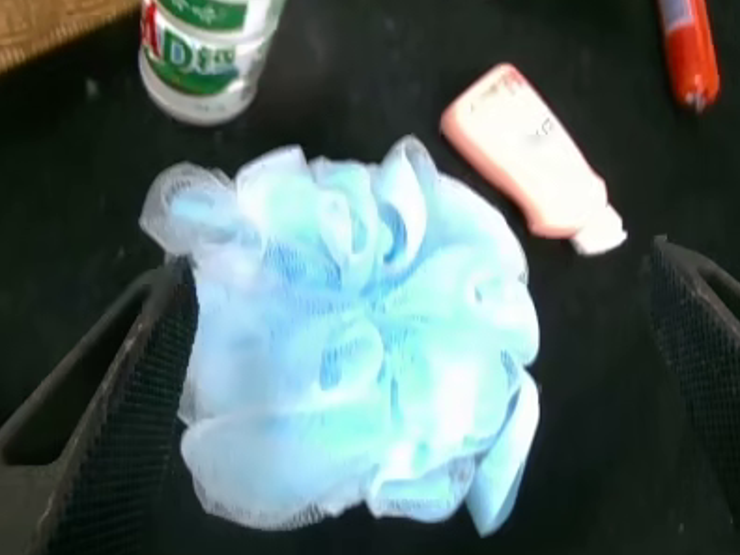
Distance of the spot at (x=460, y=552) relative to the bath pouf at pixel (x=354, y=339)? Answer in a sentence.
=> The direct distance between the bath pouf at pixel (x=354, y=339) and the spot at (x=460, y=552) works out to 14.4 cm.
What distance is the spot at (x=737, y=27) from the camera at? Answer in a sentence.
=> The spot at (x=737, y=27) has a depth from the camera of 45.9 cm.
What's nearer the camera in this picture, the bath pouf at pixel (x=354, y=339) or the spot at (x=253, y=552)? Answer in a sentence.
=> The bath pouf at pixel (x=354, y=339) and the spot at (x=253, y=552) differ in depth, and the closer of them is the bath pouf at pixel (x=354, y=339).
